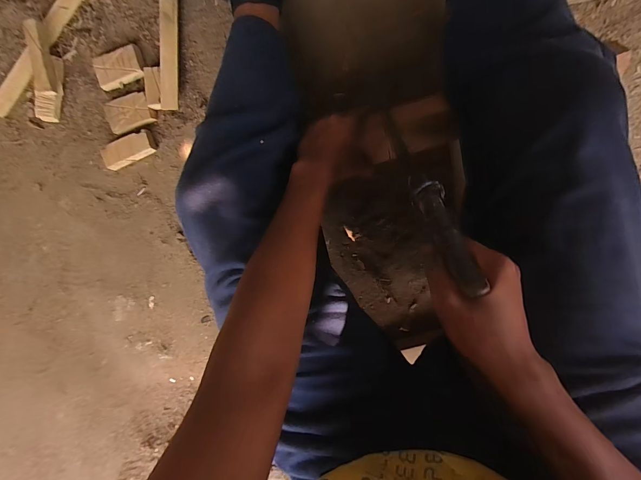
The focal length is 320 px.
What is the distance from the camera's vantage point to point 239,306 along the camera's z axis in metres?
0.25

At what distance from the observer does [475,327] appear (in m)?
0.24

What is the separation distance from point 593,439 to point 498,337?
0.284 feet

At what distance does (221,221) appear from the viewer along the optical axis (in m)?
0.33

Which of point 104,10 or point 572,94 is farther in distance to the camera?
point 104,10

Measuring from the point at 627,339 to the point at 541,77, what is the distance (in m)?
0.25

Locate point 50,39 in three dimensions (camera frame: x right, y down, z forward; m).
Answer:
(-0.520, -0.386, 0.619)

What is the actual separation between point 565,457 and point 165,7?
805 millimetres

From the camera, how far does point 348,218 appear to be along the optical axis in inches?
23.18

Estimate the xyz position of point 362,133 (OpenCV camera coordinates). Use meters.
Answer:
(0.055, -0.140, 0.423)

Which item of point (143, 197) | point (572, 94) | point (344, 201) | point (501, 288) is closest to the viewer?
point (501, 288)

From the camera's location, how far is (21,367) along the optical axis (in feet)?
2.46

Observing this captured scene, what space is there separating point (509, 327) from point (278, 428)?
0.18 m

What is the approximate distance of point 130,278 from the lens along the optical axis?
2.217 feet

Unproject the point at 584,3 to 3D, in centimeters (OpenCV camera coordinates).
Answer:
(41.9, -37.5, 50.9)

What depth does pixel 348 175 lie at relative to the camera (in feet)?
1.38

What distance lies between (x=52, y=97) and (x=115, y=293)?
408 mm

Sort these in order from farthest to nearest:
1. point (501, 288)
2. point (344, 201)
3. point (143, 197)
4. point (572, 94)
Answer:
point (143, 197)
point (344, 201)
point (572, 94)
point (501, 288)

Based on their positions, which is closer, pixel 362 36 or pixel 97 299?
pixel 362 36

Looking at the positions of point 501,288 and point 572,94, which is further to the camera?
point 572,94

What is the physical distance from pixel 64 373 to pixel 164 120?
2.047ft

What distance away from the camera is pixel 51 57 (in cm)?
61.5

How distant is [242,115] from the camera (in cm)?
41.5
